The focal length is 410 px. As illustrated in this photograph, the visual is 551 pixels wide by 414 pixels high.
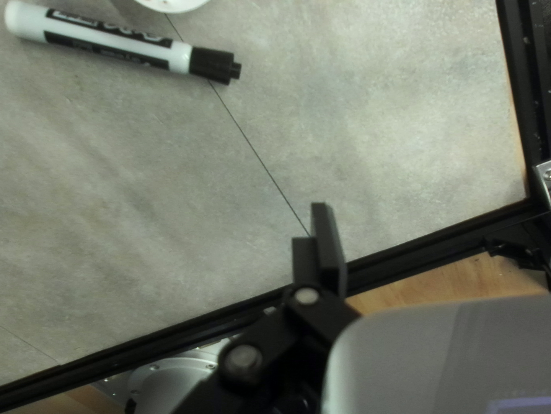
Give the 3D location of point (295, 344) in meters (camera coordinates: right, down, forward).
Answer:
(0.005, 0.033, 0.100)

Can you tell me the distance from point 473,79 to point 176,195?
8.02 inches

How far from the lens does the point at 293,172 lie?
10.92 inches

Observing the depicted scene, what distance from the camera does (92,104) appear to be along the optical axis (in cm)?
24.7

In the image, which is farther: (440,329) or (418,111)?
(418,111)

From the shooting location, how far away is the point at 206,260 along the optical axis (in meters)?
0.324

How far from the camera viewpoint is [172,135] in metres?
0.260

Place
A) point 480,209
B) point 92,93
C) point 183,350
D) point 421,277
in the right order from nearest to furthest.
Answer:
point 92,93 < point 480,209 < point 421,277 < point 183,350

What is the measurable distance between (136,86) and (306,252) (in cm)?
16.5

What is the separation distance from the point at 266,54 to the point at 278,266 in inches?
6.43

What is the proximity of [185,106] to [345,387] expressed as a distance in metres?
0.212

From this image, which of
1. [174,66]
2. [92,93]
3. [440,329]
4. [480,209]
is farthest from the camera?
[480,209]

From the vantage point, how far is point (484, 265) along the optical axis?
1.090 feet

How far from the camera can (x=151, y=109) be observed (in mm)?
250

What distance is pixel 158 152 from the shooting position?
26.7 cm

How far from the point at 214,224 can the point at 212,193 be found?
0.027 metres

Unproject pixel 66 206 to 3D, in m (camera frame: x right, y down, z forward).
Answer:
(-0.143, 0.000, 0.291)

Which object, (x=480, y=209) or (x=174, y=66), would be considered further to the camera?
(x=480, y=209)

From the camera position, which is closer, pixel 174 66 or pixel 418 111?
pixel 174 66

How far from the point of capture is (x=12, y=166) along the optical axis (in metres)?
0.271

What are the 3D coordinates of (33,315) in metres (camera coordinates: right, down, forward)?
(-0.203, 0.092, 0.359)

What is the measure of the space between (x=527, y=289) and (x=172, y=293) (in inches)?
11.90

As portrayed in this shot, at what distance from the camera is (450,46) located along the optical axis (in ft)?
0.752
